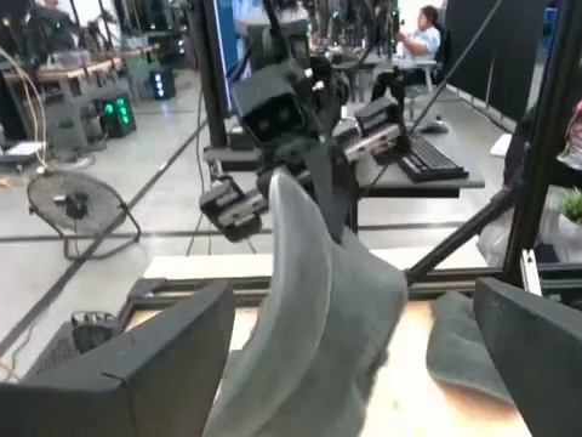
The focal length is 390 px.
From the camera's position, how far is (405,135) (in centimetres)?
33.2

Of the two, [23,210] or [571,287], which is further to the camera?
[23,210]

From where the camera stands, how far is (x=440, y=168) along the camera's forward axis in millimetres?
1070

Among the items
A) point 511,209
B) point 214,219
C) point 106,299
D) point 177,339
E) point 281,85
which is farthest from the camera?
point 106,299

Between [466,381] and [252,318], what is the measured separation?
377mm

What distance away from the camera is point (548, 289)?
2.366ft

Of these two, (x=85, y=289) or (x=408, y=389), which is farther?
(x=85, y=289)

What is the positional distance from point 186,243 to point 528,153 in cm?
239.8

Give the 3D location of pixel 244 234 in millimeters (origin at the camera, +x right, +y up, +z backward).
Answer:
(-42, -15, -363)

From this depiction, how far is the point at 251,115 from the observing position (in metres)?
0.30

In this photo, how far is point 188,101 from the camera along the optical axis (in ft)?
19.44

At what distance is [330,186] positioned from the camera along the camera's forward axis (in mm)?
291

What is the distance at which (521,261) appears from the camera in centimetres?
68.8

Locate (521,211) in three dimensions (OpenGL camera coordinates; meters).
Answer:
(0.401, 0.012, -0.655)

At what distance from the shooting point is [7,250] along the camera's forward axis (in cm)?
279.8

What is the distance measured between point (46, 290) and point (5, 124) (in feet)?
9.12

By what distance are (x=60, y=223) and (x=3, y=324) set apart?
0.70m

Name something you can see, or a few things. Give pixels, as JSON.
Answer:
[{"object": "hat", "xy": [317, 302]}]
